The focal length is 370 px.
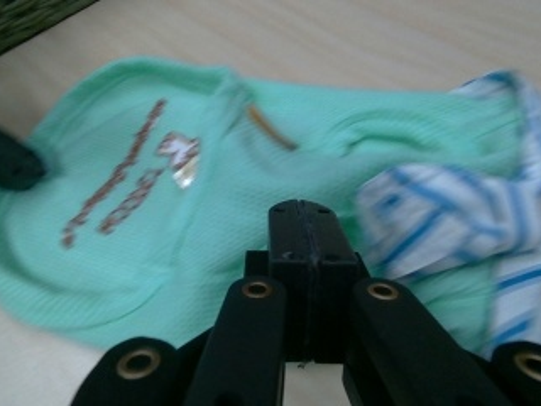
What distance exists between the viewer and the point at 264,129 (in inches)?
7.69

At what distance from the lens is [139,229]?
177 mm

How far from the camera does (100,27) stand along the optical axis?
0.267 m

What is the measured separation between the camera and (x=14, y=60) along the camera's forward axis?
25.7 cm

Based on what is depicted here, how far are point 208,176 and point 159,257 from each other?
4.4 cm

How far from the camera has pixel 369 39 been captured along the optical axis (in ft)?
0.768

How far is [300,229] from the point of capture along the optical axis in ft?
0.291

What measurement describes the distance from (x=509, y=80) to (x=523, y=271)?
3.94 inches

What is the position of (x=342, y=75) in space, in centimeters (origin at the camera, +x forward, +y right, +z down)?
(22.0, 4.3, -7.6)

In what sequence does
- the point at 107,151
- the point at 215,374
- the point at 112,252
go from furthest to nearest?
the point at 107,151 > the point at 112,252 > the point at 215,374

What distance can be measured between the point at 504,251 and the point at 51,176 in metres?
0.221

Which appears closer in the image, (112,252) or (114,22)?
(112,252)

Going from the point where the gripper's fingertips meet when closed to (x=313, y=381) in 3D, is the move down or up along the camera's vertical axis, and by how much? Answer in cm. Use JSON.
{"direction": "down", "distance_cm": 5.8}

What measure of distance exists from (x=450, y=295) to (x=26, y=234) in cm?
19.5

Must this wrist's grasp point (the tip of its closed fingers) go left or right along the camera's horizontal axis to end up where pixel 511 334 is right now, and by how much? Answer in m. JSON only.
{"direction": "right", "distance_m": 0.070}

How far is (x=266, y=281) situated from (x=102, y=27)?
0.893ft

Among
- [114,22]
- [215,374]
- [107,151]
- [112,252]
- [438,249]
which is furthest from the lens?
[114,22]

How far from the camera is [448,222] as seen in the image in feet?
0.453

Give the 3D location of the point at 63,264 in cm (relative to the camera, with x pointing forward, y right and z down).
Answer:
(17.1, -9.8, 2.9)

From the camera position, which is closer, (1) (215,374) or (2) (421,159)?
(1) (215,374)

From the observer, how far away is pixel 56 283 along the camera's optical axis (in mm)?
166

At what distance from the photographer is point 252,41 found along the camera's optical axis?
0.242 m

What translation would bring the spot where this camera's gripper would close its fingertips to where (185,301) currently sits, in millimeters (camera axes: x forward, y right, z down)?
(26, -39, 31)

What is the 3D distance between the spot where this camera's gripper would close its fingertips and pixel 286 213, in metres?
0.015

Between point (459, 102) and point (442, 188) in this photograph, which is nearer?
point (442, 188)

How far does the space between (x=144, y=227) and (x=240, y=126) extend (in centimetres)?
7.1

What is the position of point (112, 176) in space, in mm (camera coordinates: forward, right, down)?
(195, -85, -14)
